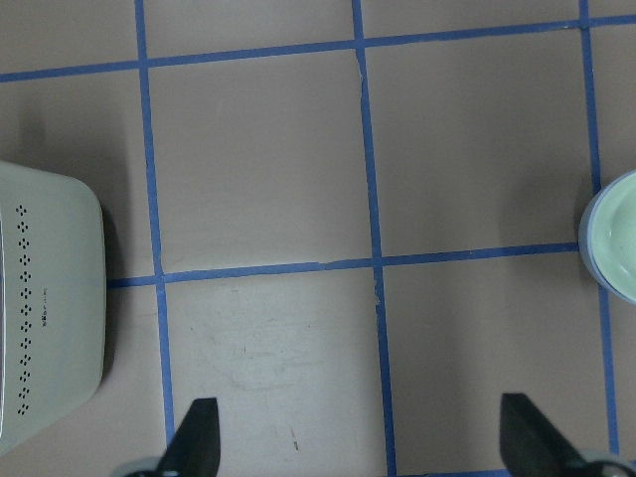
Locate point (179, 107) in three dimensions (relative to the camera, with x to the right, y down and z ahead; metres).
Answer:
(-0.156, -0.147, 0.510)

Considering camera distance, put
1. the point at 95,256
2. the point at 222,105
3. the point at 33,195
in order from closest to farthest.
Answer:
the point at 33,195 < the point at 95,256 < the point at 222,105

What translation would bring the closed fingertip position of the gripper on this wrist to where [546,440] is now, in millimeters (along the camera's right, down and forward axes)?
(44, -7, -44)

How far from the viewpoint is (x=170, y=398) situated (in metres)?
0.510

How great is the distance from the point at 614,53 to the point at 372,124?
0.272 meters

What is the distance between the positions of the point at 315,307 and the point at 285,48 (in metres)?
0.287

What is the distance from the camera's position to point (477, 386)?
0.499m

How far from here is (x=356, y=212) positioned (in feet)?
1.652

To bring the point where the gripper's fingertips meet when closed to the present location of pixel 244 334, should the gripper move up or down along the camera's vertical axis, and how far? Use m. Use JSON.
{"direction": "down", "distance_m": 0.046}

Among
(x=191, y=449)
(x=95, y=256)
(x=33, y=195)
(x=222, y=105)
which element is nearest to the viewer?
(x=191, y=449)

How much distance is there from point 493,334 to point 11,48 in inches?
24.51

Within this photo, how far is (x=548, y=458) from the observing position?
0.373 ft

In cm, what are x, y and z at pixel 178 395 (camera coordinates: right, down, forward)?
(-15.7, 17.1, 50.9)

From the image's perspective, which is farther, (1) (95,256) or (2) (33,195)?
(1) (95,256)

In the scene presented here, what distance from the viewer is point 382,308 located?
0.502 meters

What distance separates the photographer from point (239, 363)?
1.664 ft

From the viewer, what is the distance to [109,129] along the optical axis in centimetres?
51.2

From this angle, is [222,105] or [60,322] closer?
[60,322]

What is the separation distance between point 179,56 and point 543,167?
41.6 centimetres

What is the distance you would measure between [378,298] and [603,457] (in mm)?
297

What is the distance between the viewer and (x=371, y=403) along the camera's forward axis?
1.646 feet

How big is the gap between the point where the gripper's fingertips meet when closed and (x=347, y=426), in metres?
0.373

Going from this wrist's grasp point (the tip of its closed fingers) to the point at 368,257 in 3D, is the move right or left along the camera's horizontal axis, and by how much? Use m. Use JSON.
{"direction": "right", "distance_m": 0.039}

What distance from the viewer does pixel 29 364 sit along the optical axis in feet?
1.235

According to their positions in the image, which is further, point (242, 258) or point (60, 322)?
point (242, 258)

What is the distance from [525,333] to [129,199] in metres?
0.457

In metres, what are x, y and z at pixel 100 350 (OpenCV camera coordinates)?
(-0.233, 0.117, 0.488)
